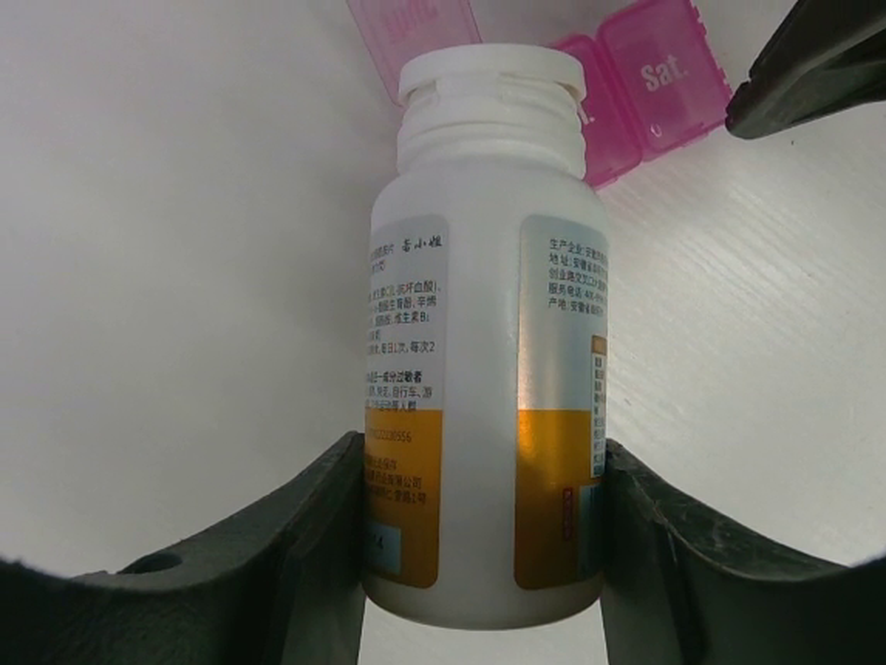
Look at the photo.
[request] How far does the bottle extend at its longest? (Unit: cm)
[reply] 10.5 cm.
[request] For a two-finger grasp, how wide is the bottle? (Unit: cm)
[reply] 4.6 cm.
